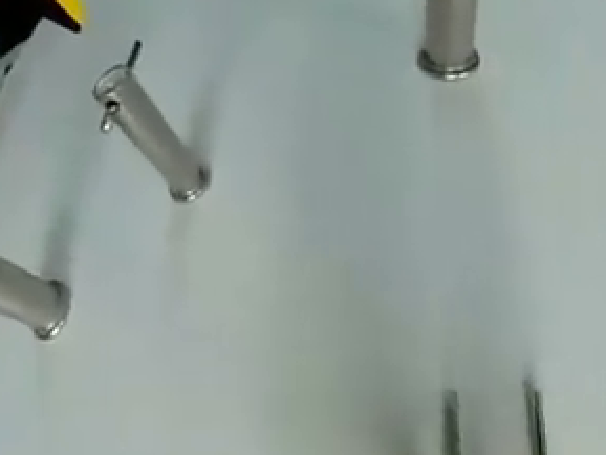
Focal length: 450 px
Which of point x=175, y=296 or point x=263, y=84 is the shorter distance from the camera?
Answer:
Point x=175, y=296.
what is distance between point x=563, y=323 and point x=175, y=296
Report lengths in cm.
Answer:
13.1 cm.
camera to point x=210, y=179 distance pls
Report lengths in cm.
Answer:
17.4 cm.
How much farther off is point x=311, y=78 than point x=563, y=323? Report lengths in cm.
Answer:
7.1 cm.
